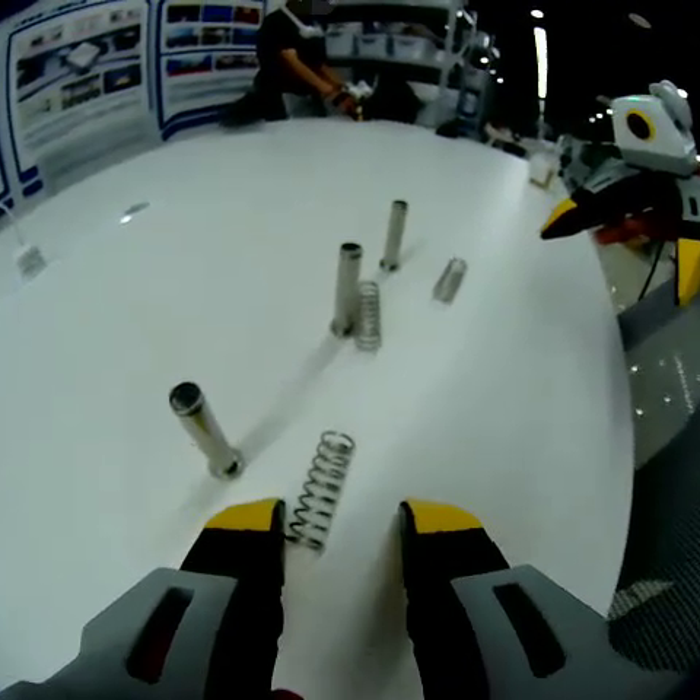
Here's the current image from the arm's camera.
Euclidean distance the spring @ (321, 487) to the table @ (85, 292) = 26.2 centimetres
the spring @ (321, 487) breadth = 1.7 centimetres
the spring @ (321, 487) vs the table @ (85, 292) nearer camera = The spring
